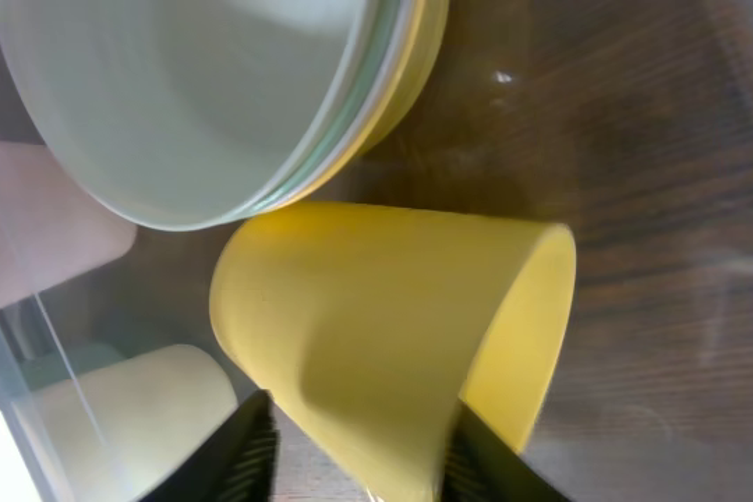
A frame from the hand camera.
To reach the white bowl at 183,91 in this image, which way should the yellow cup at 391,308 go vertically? up
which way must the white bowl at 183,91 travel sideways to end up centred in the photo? right
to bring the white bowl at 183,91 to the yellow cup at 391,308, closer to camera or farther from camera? closer
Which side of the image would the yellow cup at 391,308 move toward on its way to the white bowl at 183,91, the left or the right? left
